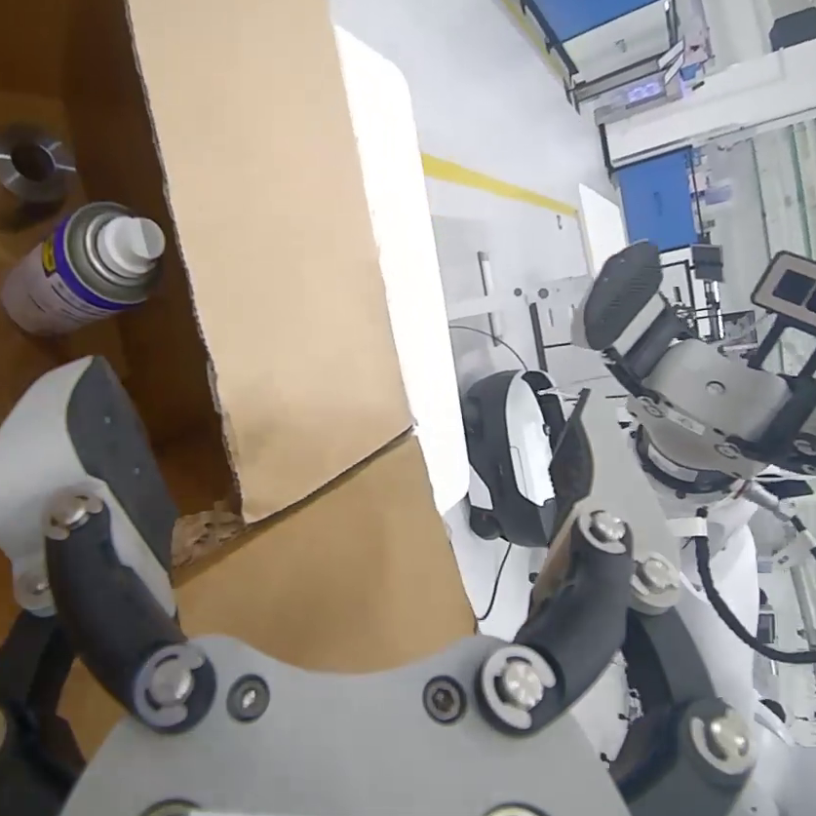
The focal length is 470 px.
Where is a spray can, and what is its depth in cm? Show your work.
Pixel: (96, 264)
Opposite edges: (49, 236), (121, 310)
Span in pixels = sqrt((121 - 49)^2 + (310 - 236)^2) = 103 px
Physical span ≈ 4.0 cm
Depth = focal length * physical span / span in pixels = 470 * 4.0 / 103 = 18.3 cm
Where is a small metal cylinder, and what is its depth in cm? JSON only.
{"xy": [21, 175], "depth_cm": 21.4}
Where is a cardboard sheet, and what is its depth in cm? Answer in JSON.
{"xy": [239, 64], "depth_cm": 17.1}
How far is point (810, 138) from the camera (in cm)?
425.7
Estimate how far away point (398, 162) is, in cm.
59.9
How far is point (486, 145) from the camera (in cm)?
271.1
